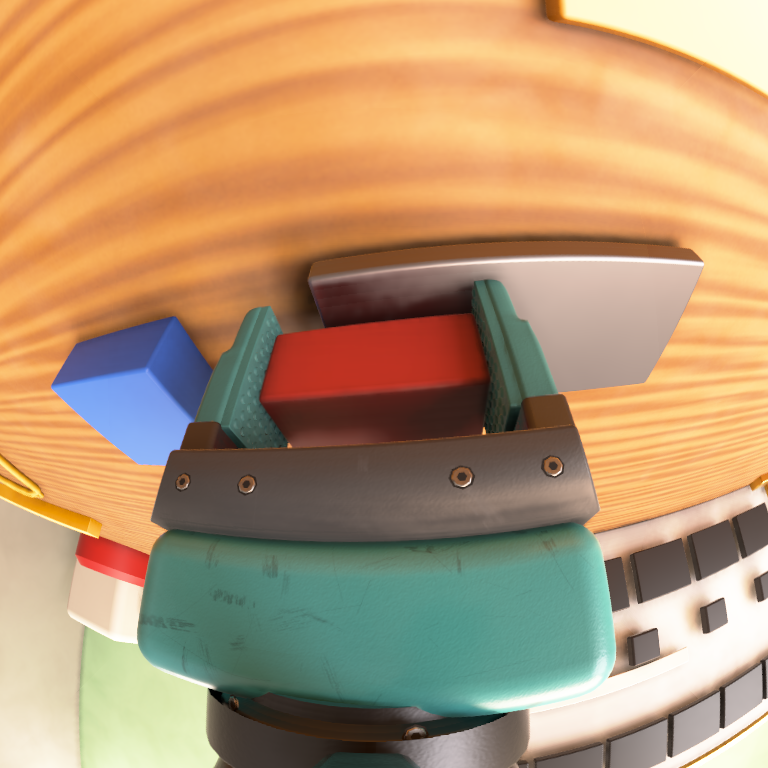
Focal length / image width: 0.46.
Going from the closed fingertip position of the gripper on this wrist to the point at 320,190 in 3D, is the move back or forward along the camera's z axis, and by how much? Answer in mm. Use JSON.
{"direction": "back", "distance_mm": 26}

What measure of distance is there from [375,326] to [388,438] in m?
0.04

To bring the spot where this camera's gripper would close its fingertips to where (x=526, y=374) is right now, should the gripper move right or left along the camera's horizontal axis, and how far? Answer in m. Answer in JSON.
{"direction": "right", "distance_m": 0.038}

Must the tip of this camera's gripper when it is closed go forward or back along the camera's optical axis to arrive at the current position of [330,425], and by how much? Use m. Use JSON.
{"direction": "back", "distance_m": 0.018}

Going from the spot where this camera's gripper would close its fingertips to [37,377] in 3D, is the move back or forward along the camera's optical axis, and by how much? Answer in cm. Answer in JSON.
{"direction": "forward", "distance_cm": 5.1}

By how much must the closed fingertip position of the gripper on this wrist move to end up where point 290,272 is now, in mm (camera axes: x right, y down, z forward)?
(-34, -24, 1)

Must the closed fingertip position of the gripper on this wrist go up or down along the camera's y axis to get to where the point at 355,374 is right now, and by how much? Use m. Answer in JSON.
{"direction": "down", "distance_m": 0.017}

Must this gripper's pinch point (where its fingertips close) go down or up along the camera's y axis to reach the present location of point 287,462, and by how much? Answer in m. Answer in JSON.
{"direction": "down", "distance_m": 0.036}

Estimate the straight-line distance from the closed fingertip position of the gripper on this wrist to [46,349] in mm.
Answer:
226

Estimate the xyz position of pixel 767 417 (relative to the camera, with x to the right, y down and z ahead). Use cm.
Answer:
(44.8, 3.9, 23.1)

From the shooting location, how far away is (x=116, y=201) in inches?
3.79

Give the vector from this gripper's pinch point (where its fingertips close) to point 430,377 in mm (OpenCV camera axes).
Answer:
(16, 18, -32)

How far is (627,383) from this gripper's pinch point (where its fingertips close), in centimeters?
13.5

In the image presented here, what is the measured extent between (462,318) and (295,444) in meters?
0.07

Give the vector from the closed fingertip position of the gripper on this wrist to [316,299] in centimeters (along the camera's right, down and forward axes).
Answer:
(-2.1, -1.0, -1.0)

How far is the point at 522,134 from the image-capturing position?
0.09 metres

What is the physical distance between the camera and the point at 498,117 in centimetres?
8.2

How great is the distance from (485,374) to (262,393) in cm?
6.6

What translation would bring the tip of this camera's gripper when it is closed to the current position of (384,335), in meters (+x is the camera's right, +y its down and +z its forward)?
(0.003, 0.004, -0.019)

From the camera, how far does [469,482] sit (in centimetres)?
6.1
